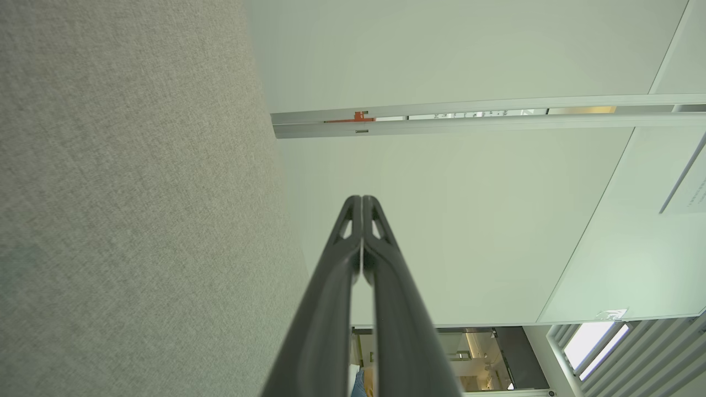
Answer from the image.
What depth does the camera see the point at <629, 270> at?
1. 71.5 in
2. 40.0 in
2.
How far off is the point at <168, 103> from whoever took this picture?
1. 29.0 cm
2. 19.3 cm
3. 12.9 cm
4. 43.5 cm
2.
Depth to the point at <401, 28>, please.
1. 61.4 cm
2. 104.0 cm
1.
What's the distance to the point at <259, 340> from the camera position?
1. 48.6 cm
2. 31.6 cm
2.
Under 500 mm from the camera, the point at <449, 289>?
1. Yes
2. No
2.
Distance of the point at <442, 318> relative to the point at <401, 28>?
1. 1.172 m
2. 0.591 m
1.
